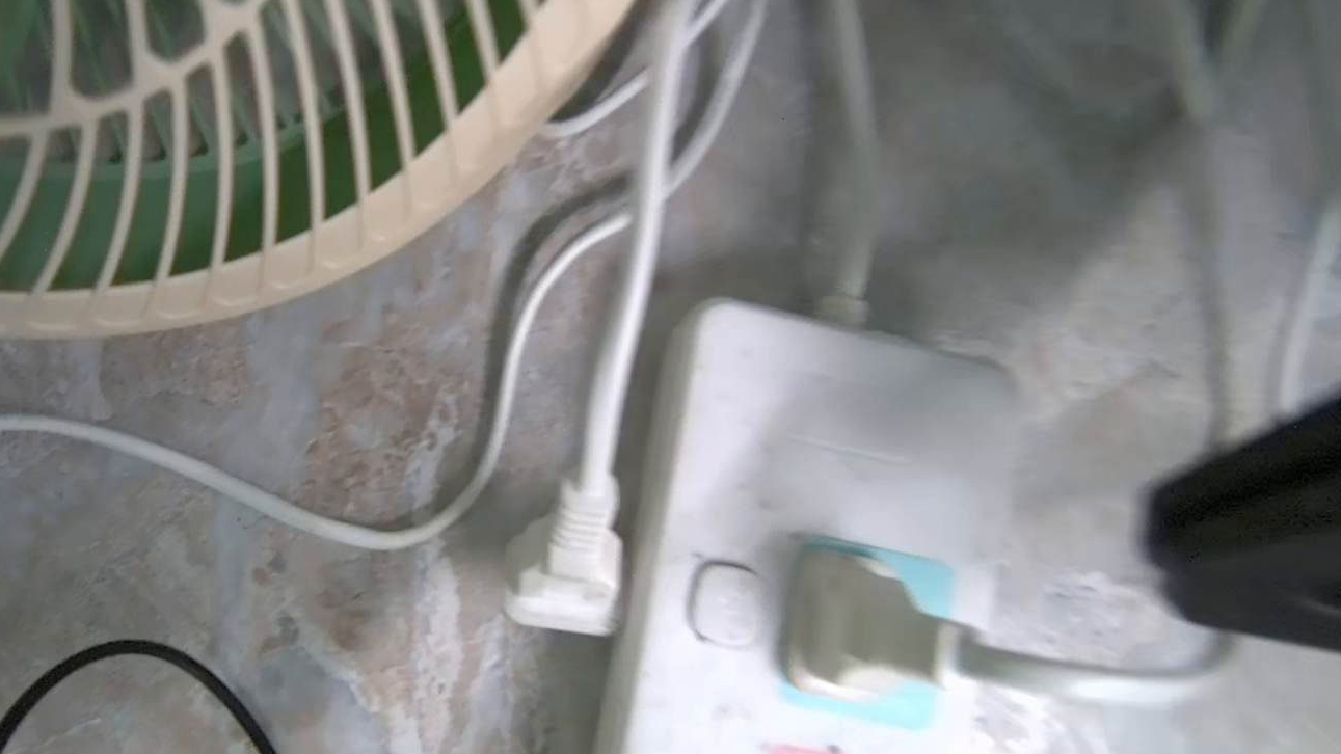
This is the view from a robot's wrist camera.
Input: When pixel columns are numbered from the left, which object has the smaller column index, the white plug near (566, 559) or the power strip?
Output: The white plug.
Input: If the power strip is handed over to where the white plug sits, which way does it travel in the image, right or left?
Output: Left.
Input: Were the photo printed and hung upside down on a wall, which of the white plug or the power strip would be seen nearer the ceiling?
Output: The white plug.
